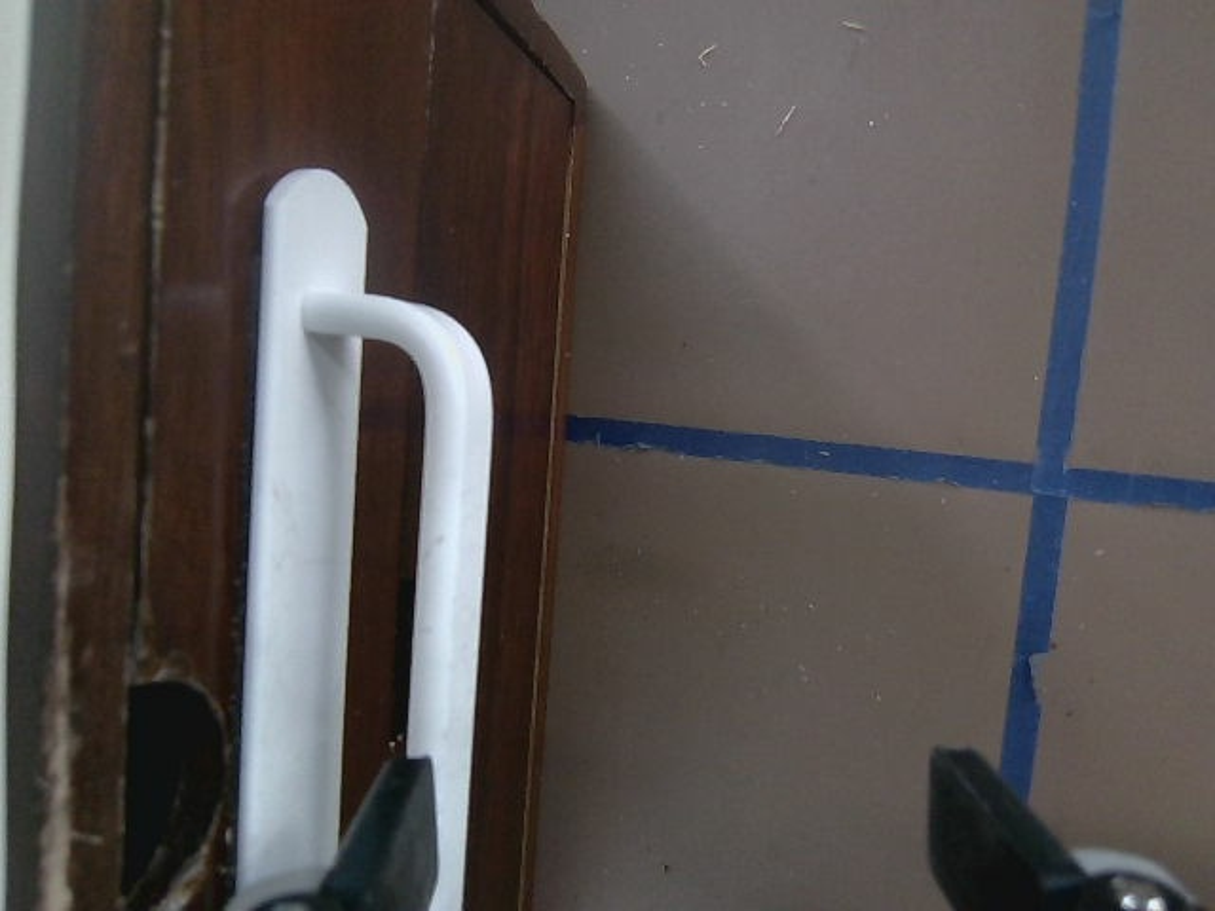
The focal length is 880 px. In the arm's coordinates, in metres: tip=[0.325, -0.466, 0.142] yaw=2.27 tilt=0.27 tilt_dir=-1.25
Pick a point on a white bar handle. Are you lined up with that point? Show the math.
White bar handle: at (317, 312)
Spot straight below the gripper: (755, 624)
Gap right in the image ≈ -0.055 m
Gap up in the image ≈ 0.084 m
Image right, in the arm's axes = (cos(yaw), sin(yaw)) = (cos(2.27), sin(2.27)) = (-0.644, 0.765)
Image up, in the arm's axes = (-sin(yaw), cos(yaw)) = (-0.765, -0.644)
Move = gap right · image right + gap up · image up = -0.055 · (-0.644, 0.765) + 0.084 · (-0.765, -0.644) = (-0.029, -0.096) m
Target = tip + move = (0.325, -0.466) + (-0.029, -0.096) = (0.296, -0.562) m
Distance to move = √((-0.029)² + (-0.096)²) = 0.100 m
Lined up (within 0.02 m)? 0.100 ≥ 0.02, so no
